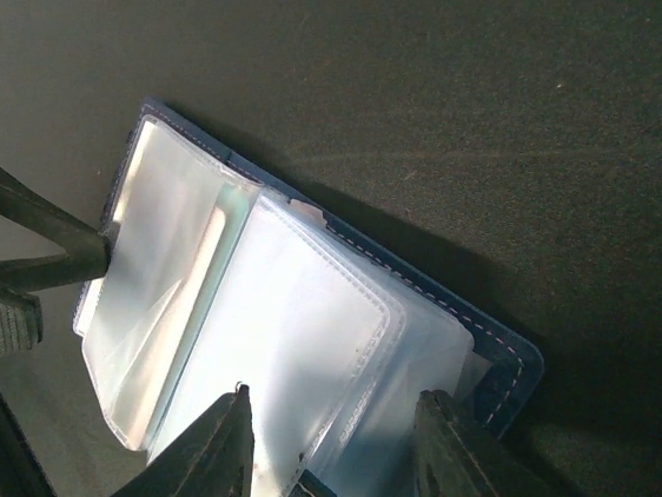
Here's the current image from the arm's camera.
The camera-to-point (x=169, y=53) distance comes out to 17 centimetres.
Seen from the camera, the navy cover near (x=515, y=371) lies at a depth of 9 centimetres.
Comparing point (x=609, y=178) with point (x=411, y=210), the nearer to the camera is point (x=609, y=178).
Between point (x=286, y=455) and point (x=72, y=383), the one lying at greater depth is point (x=72, y=383).
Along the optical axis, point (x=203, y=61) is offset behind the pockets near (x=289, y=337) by 6 centimetres.
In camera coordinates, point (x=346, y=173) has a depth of 12 centimetres.
